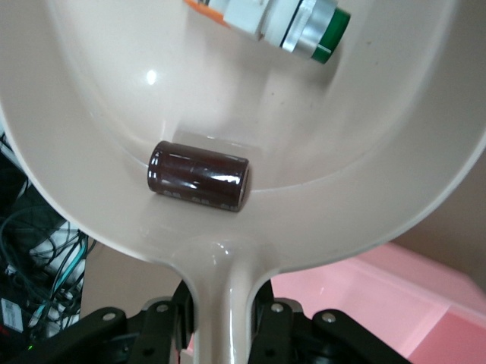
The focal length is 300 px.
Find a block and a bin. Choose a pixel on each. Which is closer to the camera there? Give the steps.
Block: at (197, 176), depth ≈ 16.5 cm
Bin: at (410, 303), depth ≈ 39.9 cm
Comparison: 16.5 < 39.9
Answer: block
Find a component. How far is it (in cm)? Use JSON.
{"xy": [266, 19], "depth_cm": 14.4}
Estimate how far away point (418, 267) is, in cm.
35.9
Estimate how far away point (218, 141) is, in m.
0.187
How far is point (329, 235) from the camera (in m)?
0.145
